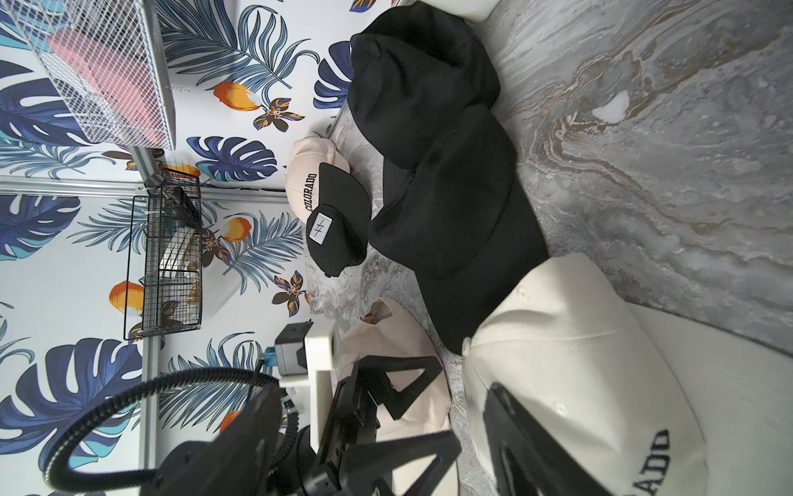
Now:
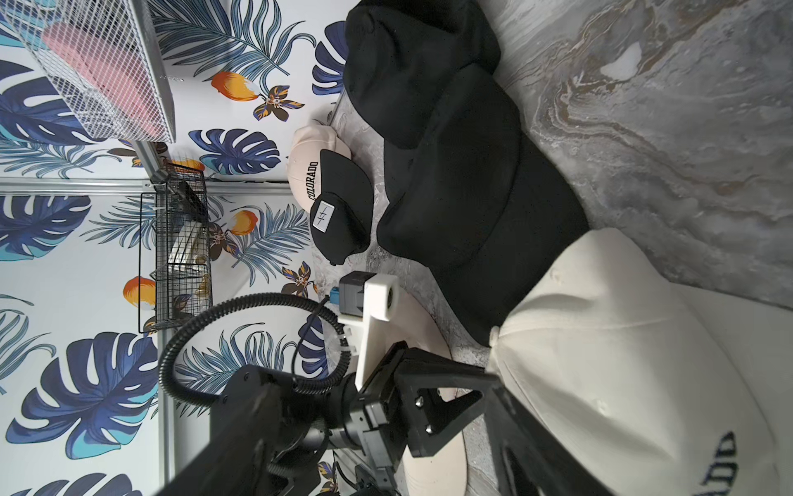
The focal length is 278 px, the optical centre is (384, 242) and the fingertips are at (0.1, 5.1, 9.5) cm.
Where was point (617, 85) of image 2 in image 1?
[607, 127]
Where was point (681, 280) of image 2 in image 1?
[664, 310]
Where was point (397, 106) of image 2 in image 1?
[400, 129]
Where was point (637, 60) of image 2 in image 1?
[625, 107]
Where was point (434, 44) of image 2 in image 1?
[438, 76]
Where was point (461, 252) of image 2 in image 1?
[446, 272]
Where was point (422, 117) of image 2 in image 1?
[423, 141]
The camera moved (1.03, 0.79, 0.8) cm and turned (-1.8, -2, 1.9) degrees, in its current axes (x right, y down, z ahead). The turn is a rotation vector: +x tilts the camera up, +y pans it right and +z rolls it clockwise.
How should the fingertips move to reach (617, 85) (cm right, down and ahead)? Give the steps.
Same point in image 1: (607, 127)
Lens distortion: small, but non-square pixels can throw off triangulation
Depth: about 18.5 cm
Right of the camera: about 15.6 cm
Down from the camera: about -9.8 cm
From the fingertips = (right, down, depth) - fingertips = (15.6, -9.8, 18.5) - (0.1, 5.1, 9.5) = (15.5, -14.9, 9.0) cm
Between the fingers? no
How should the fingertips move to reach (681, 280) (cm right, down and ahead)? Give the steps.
Same point in image 1: (664, 310)
Lens distortion: small, but non-square pixels can throw off triangulation
Depth: about 16.4 cm
Right of the camera: about 17.6 cm
Down from the camera: about 2.1 cm
From the fingertips = (right, down, depth) - fingertips = (17.6, 2.1, 16.4) - (0.1, 5.1, 9.5) = (17.5, -3.0, 6.9) cm
Between the fingers? no
